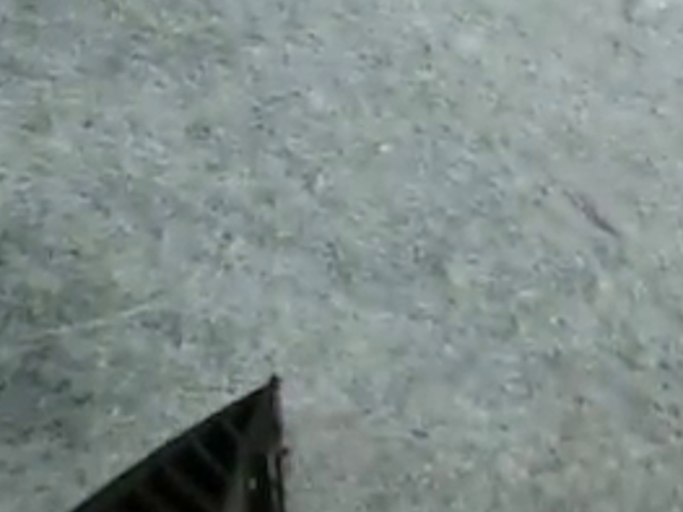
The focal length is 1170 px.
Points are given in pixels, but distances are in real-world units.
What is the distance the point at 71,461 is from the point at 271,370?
0.164ft

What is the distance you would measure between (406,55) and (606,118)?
0.07 meters

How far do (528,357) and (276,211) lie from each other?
0.07 meters

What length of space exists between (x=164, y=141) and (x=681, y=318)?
15.5 cm

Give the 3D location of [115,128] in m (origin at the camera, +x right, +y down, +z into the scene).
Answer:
(-0.052, -0.029, 0.268)

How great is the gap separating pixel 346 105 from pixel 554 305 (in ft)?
0.25

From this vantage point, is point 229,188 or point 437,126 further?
point 437,126

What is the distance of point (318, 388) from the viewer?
25.2cm

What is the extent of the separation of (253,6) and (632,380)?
0.14m

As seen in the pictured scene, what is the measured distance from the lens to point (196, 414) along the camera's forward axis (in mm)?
233

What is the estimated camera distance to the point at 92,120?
0.27 metres

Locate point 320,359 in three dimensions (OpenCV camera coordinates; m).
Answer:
(-0.005, 0.023, 0.257)

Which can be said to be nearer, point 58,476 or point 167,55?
point 58,476

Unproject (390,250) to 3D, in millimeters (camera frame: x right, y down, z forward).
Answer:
(12, -1, 289)

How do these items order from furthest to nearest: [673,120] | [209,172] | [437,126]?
[673,120]
[437,126]
[209,172]

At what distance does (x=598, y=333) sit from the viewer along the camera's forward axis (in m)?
0.31

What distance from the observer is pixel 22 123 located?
256mm

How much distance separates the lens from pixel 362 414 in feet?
0.83

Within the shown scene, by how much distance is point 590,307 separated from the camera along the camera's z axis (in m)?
0.31

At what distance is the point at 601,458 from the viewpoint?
0.922ft

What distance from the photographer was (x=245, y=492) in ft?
0.39

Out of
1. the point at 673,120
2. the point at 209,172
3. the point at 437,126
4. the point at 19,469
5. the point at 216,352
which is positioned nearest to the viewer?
the point at 19,469

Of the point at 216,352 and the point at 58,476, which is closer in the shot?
the point at 58,476
